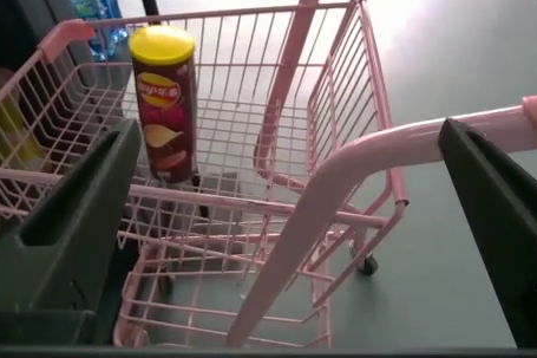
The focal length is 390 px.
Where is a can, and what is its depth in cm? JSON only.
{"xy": [161, 44], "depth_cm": 39.0}
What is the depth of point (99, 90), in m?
0.67
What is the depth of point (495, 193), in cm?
9.5
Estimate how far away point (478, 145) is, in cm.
11.1
